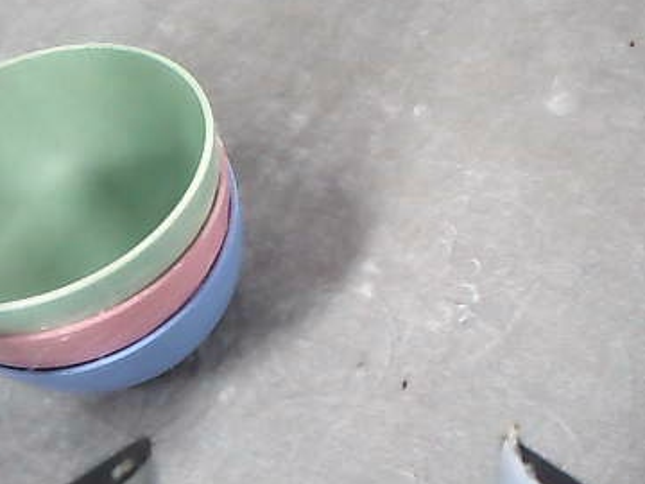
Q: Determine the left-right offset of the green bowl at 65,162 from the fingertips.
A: Left 130 mm
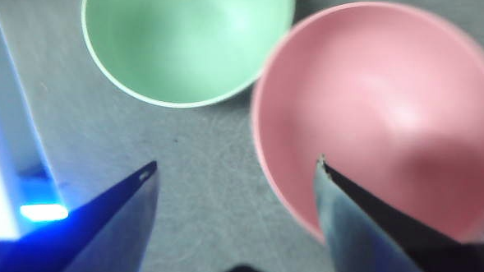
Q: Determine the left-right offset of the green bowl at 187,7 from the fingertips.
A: Left 44 mm
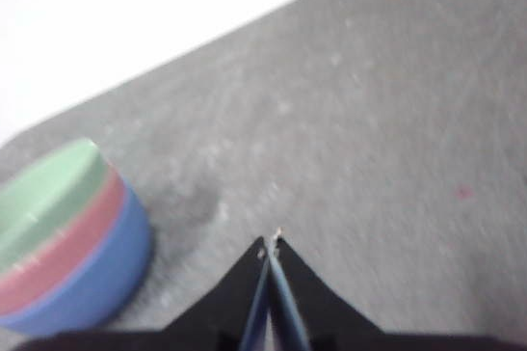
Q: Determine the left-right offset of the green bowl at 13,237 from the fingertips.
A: Left 165 mm
